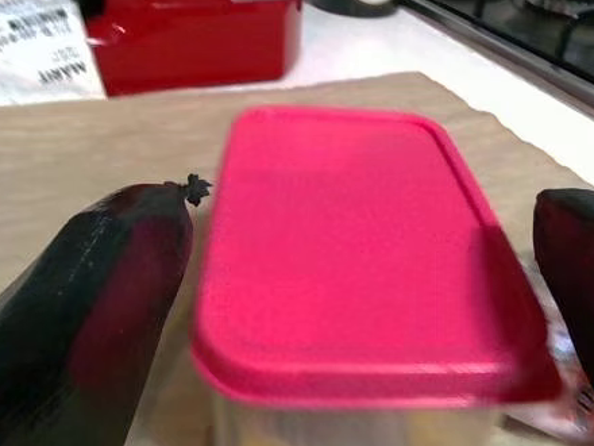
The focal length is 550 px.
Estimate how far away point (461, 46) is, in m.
0.434
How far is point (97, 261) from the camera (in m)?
0.067
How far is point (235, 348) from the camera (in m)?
0.086
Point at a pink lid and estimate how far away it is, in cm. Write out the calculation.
Pixel: (353, 252)
Endpoints: (205, 257), (515, 257)
Apparent span = 515 − 205 = 310 px
Actual span ≈ 6.1 cm
Depth = focal length × actual span ÷ apparent span = 550 × 6.1 ÷ 310 = 10.8 cm
